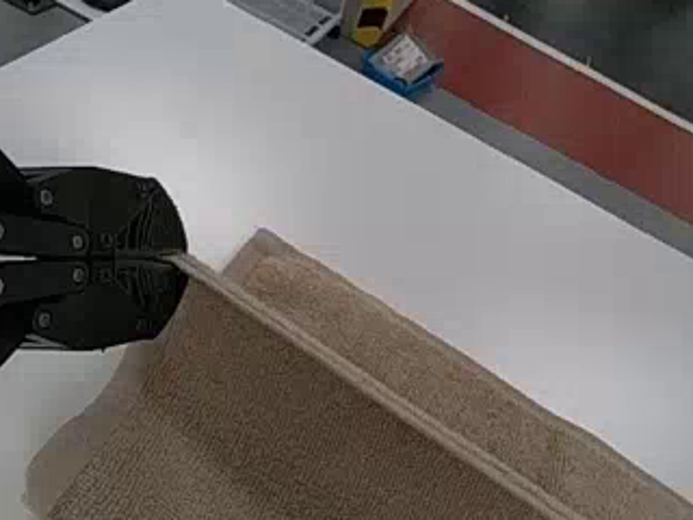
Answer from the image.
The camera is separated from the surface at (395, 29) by 219.8 cm.
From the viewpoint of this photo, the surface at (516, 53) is 241.1 cm away.
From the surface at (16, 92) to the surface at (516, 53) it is 257.7 cm.
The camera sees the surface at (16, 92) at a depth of 28.3 cm.
